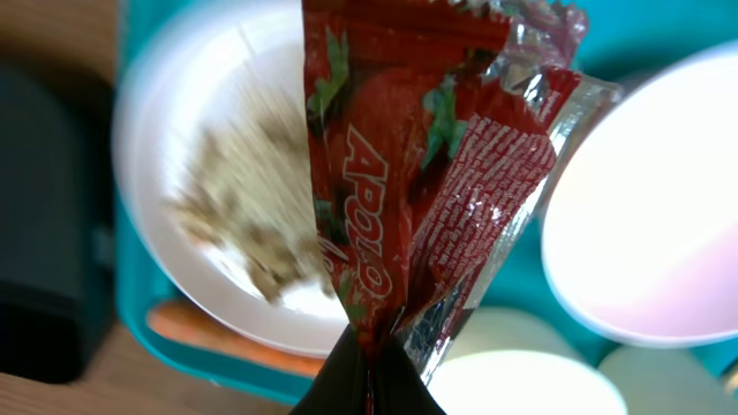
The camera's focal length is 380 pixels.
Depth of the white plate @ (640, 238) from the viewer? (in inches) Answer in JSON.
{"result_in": 7.4}
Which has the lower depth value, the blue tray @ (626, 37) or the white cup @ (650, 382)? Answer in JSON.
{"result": "blue tray"}
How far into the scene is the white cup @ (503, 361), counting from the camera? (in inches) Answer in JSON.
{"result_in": 7.0}
